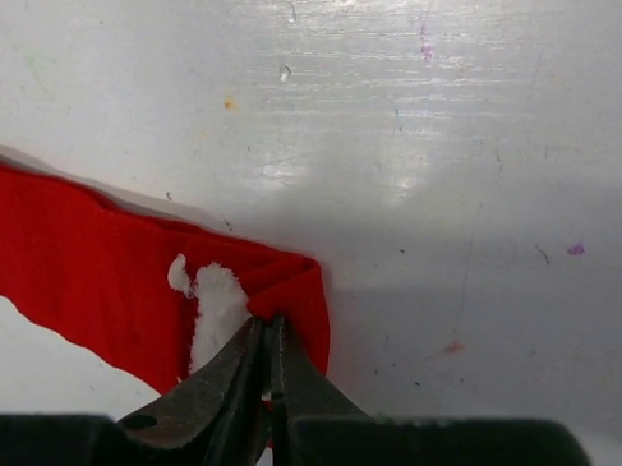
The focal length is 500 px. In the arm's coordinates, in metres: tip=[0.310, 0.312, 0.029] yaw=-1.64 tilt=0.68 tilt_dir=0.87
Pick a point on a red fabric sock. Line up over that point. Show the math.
Red fabric sock: pixel (81, 264)
Where the gripper would land: (298, 306)
Gap right in the image ≈ -0.100 m
Gap up in the image ≈ -0.009 m (measured in the arm's xy plane; from this camera angle, the point appears above the landing spot)
Image right, in the arm's axes = (cos(yaw), sin(yaw)) = (cos(-1.64), sin(-1.64)) = (-0.069, -0.998)
Image up, in the arm's axes = (-sin(yaw), cos(yaw)) = (0.998, -0.069)
Move = gap right × image right + gap up × image up = -0.100 × (-0.069, -0.998) + (-0.009) × (0.998, -0.069) = (-0.002, 0.100) m
New position = tip + move = (0.310, 0.312) + (-0.002, 0.100) = (0.308, 0.412) m
Length of the move = √((-0.002)² + 0.100²) = 0.100 m
Already lined up (within 0.02 m)? 0.100 ≥ 0.02, so no
